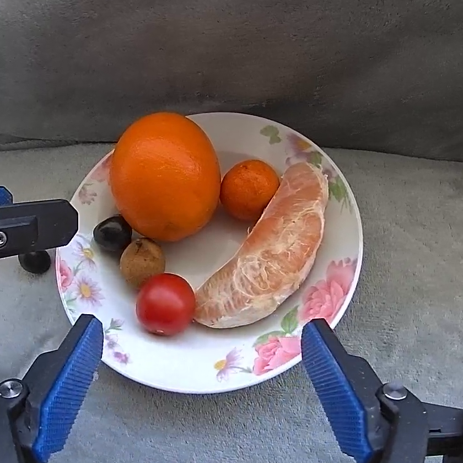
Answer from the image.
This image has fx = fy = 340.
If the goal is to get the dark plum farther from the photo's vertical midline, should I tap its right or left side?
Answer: Right.
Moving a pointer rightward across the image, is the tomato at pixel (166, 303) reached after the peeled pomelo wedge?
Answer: No.
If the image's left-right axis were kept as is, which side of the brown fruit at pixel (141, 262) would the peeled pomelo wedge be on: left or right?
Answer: Right.
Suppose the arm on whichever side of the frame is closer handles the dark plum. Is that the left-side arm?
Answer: Yes.
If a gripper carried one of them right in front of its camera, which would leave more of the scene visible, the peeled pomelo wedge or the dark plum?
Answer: The dark plum.
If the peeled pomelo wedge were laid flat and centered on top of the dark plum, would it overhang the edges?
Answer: Yes.
